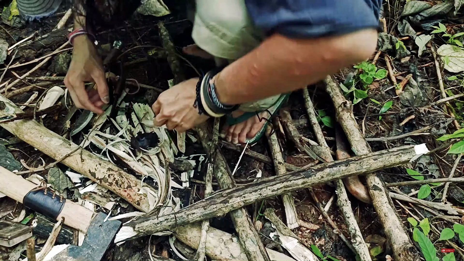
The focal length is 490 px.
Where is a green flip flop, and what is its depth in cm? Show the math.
Position in the image: (253, 113)
Endpoints: (228, 125), (289, 95)
Span in pixels = sqrt((289 - 228)^2 + (125 - 95)^2) = 68 px
Physical span ≈ 14.7 cm
Distance = focal length * physical span / span in pixels = 490 * 14.7 / 68 = 105.9 cm
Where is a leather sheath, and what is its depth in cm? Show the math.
Position in the image: (44, 203)
Endpoints: (24, 196), (62, 209)
Span in pixels = sqrt((62 - 24)^2 + (209 - 196)^2) = 40 px
Physical span ≈ 7.8 cm
Distance = focal length * physical span / span in pixels = 490 * 7.8 / 40 = 95.5 cm
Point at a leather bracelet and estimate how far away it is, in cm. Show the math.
Position in the image: (211, 97)
Endpoints: (203, 76), (218, 116)
Span in pixels = sqrt((218 - 203)^2 + (116 - 76)^2) = 43 px
Physical span ≈ 7.4 cm
Distance = focal length * physical span / span in pixels = 490 * 7.4 / 43 = 84.3 cm
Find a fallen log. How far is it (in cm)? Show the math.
Position in the image: (269, 190)
Endpoints: (116, 237), (423, 146)
Span in pixels = sqrt((423 - 116)^2 + (237 - 146)^2) = 320 px
Physical span ≈ 60.9 cm
Distance = focal length * physical span / span in pixels = 490 * 60.9 / 320 = 93.3 cm
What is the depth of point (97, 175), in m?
0.98
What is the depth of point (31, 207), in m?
0.95
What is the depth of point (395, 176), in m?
1.04
